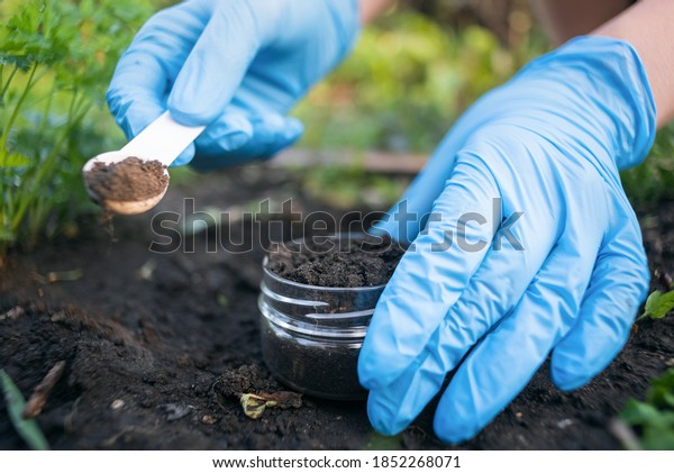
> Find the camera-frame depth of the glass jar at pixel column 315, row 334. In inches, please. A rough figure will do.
13
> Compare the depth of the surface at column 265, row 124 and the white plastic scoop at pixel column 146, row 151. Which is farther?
surface at column 265, row 124
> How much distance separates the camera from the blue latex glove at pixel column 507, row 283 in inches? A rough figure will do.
12
